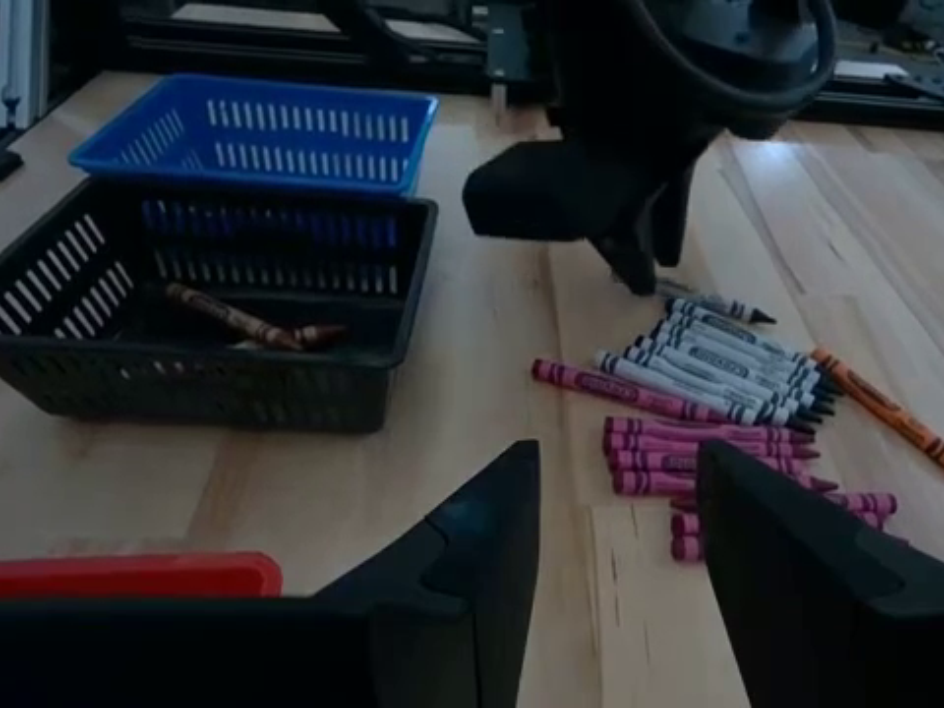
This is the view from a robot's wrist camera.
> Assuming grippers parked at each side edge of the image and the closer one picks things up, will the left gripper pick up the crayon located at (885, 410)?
no
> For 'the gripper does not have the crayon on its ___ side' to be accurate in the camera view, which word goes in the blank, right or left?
left
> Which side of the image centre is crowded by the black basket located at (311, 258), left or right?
left
